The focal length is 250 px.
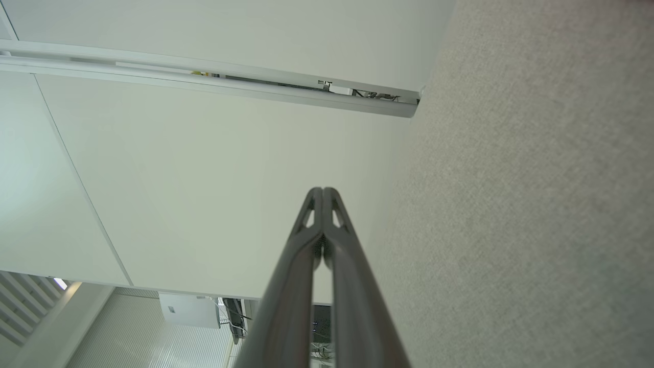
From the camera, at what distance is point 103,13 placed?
21.14 inches

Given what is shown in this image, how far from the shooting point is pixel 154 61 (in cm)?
59.7

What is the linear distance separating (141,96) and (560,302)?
84.9 centimetres

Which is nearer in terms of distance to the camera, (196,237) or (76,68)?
(76,68)

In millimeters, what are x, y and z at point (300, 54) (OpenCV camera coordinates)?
(-61, -298, 594)

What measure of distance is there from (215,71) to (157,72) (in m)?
0.15

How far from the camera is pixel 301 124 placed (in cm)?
68.9

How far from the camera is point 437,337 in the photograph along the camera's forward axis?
0.751 ft

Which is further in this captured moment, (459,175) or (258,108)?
(258,108)

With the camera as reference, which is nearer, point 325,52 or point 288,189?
point 325,52

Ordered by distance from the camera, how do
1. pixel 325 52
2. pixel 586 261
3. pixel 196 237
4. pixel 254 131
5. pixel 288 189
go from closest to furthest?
pixel 586 261, pixel 325 52, pixel 254 131, pixel 288 189, pixel 196 237

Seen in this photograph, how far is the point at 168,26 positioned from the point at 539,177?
2.371 feet

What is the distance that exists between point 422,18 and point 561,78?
507 mm

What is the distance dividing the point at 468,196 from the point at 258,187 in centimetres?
68.7

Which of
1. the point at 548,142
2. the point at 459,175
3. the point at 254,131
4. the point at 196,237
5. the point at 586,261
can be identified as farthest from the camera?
the point at 196,237

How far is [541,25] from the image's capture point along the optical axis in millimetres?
153

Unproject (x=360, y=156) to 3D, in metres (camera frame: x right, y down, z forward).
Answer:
(0.103, -0.072, 0.743)

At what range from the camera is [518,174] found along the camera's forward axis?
0.526 ft

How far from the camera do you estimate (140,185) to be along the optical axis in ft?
2.64

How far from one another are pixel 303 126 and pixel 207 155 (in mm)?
303

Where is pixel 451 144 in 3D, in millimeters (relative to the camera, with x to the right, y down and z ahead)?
(123, -35, 244)

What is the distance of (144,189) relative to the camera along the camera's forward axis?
2.676 feet

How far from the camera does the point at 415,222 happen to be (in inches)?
11.91
